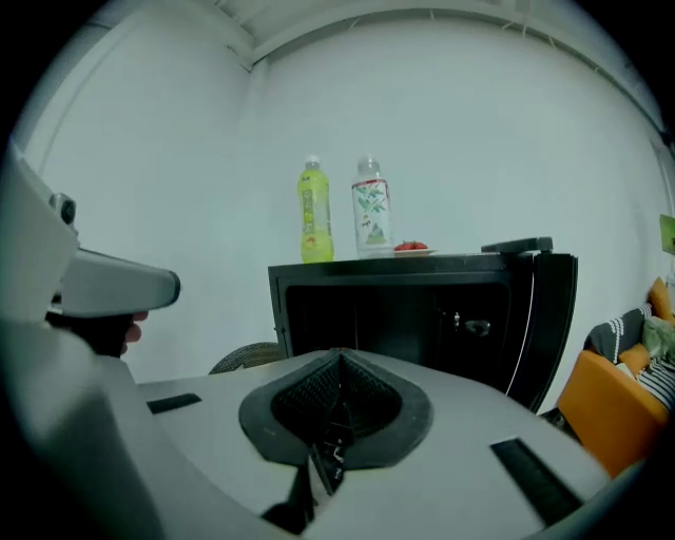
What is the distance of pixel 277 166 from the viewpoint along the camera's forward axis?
685mm

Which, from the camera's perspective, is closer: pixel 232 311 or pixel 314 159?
pixel 314 159

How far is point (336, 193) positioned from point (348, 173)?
0.311 feet

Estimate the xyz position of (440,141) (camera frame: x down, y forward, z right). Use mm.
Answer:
(-485, 445, 380)

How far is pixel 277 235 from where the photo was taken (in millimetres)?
715

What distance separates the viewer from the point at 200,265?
606 mm

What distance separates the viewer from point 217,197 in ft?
2.168

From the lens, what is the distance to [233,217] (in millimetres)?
750

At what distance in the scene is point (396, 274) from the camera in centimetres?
18.2

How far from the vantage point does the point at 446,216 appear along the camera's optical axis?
47.5 cm

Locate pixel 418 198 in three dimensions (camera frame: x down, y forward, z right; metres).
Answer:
(-0.253, 0.505, 0.278)

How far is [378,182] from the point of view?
0.749ft

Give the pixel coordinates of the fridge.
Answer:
[401, 315]

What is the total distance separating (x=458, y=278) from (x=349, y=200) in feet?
1.745

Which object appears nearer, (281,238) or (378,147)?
(378,147)

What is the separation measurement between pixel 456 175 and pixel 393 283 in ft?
1.845

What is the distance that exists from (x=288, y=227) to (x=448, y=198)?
657 millimetres

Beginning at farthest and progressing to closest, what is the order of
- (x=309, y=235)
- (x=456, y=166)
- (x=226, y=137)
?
(x=226, y=137)
(x=456, y=166)
(x=309, y=235)
